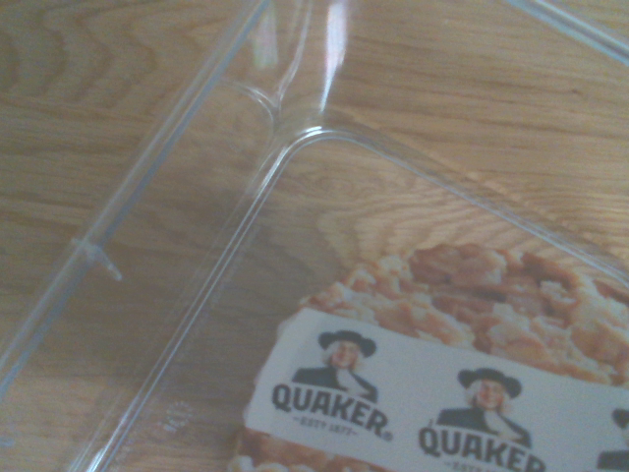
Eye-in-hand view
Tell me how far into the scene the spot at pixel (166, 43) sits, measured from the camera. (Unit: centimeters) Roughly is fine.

23

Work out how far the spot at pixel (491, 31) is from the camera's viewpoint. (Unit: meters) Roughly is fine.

0.25

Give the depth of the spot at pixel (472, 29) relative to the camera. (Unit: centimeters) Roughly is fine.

25

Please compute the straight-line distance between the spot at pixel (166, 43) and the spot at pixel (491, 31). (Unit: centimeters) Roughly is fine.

13

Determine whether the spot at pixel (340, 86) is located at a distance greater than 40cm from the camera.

no

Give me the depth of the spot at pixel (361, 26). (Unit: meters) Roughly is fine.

0.24

